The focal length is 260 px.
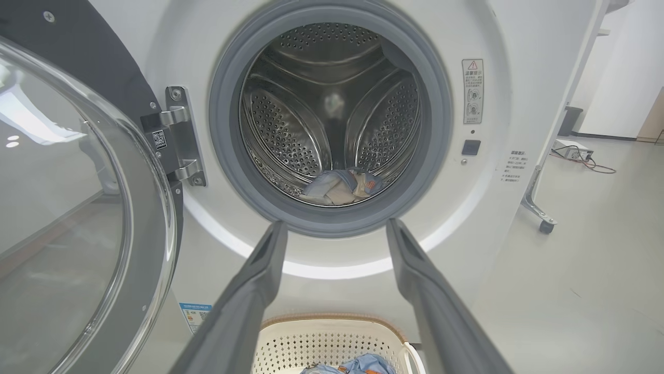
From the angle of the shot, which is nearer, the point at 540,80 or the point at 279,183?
the point at 540,80

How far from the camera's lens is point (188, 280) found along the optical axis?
41.7 centimetres

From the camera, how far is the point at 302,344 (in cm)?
41.4

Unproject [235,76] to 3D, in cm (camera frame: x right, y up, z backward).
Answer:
(-10.9, 11.8, -29.0)

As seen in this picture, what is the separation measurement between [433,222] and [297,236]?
207 mm

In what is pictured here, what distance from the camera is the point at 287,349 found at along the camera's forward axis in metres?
0.41

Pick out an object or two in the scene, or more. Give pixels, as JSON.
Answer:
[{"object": "large round washing machine door", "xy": [78, 207]}]

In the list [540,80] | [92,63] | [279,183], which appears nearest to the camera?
[92,63]

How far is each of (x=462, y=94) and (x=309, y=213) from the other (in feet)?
0.85

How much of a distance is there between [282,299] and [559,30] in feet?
1.67

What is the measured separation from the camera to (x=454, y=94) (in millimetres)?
306

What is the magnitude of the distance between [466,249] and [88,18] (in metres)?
0.49

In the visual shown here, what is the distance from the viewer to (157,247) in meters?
0.25

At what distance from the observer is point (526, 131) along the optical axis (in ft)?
0.97

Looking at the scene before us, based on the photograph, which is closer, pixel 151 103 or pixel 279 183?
pixel 151 103

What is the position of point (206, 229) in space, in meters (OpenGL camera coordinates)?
(-0.188, -0.077, -0.382)

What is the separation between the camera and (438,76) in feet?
0.96

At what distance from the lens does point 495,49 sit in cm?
27.4
